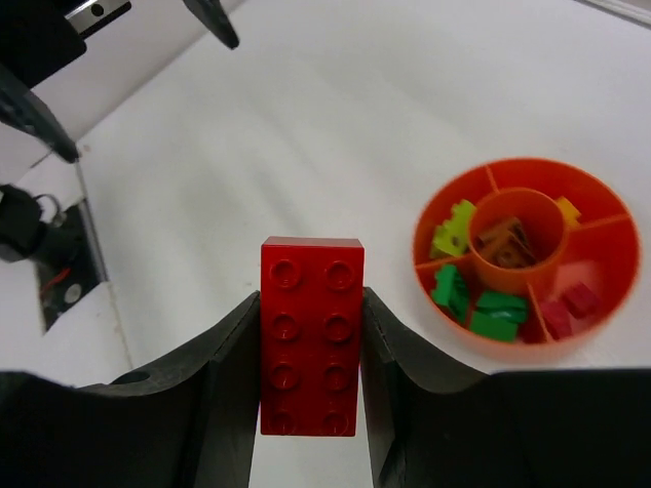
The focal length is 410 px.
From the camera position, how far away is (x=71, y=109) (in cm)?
76.6

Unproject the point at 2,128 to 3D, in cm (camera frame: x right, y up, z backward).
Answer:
(-59.0, 21.1, -73.7)

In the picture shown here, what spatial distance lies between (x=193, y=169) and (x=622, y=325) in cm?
55.6

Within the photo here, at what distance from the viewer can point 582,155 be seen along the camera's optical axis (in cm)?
39.3

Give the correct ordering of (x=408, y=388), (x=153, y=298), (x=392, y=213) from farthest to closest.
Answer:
1. (x=153, y=298)
2. (x=392, y=213)
3. (x=408, y=388)

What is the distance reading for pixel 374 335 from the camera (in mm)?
99

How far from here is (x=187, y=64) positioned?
755 millimetres

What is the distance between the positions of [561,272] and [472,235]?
0.108m

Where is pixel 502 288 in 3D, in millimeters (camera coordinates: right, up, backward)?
(126, -32, -286)

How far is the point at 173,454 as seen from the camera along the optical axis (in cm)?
6.0

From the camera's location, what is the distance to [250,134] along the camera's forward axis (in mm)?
598

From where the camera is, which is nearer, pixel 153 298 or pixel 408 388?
pixel 408 388

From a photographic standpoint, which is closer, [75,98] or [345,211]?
[345,211]

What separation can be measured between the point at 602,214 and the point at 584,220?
0.019 meters

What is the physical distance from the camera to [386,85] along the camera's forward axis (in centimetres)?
53.3

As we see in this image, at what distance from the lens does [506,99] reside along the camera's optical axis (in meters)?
0.453

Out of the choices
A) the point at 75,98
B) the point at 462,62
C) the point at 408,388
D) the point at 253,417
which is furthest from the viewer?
the point at 75,98

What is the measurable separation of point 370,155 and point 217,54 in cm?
41.5

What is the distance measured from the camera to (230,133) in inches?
24.28

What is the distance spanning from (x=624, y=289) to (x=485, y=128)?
251mm

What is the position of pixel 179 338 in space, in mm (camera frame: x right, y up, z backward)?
(-177, -115, -489)

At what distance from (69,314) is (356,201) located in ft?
1.473

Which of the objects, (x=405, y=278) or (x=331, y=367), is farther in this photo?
(x=405, y=278)
